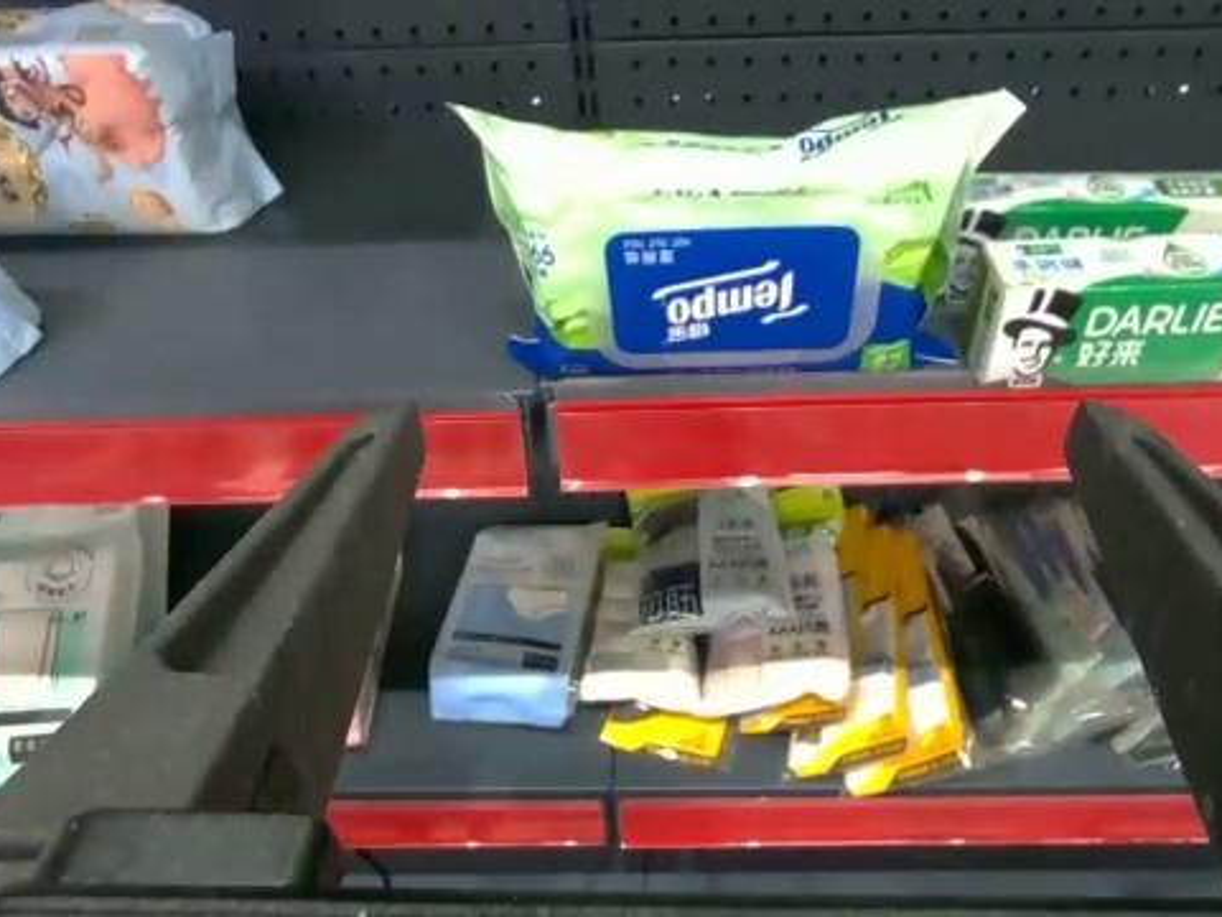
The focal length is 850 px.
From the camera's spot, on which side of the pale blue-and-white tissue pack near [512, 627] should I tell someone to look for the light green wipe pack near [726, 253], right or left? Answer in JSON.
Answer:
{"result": "right"}
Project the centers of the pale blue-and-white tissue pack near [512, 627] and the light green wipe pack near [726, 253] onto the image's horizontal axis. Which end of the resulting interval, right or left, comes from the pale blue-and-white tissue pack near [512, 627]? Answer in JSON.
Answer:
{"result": "left"}
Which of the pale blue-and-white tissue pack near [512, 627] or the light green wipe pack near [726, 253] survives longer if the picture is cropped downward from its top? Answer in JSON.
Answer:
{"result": "the pale blue-and-white tissue pack"}
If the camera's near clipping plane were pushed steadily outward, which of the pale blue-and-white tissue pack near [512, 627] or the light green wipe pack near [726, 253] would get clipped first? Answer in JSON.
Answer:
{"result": "the light green wipe pack"}
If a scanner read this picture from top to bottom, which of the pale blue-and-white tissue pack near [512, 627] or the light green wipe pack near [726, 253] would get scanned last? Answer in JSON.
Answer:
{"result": "the pale blue-and-white tissue pack"}
